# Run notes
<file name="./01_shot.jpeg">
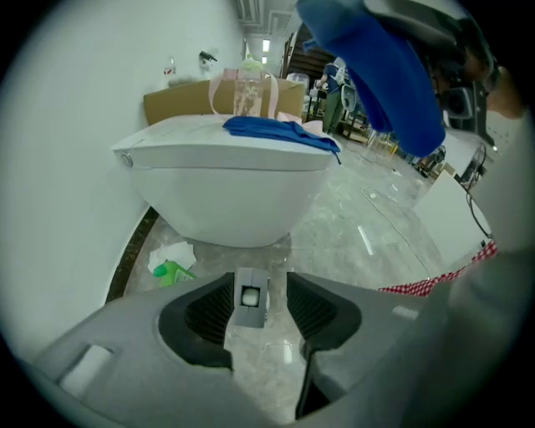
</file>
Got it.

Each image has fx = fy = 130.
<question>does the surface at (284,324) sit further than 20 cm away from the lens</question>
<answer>yes</answer>
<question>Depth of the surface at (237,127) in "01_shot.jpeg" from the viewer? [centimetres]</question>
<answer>around 26.7 cm</answer>
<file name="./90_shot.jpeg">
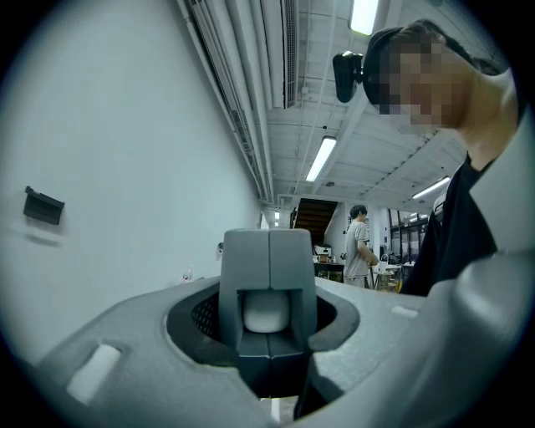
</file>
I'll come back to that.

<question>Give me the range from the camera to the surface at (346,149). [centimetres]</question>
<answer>around 192.8 cm</answer>
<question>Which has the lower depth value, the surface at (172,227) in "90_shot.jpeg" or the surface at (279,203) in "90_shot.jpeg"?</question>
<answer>the surface at (172,227) in "90_shot.jpeg"</answer>
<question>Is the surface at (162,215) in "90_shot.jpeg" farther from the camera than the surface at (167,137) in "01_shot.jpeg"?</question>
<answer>yes</answer>
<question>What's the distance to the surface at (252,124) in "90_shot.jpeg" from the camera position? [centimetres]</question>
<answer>around 141.4 cm</answer>
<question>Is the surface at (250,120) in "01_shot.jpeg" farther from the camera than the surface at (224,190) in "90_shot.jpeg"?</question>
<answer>no</answer>
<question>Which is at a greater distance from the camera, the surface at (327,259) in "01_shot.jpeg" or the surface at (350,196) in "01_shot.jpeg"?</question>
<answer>the surface at (350,196) in "01_shot.jpeg"</answer>
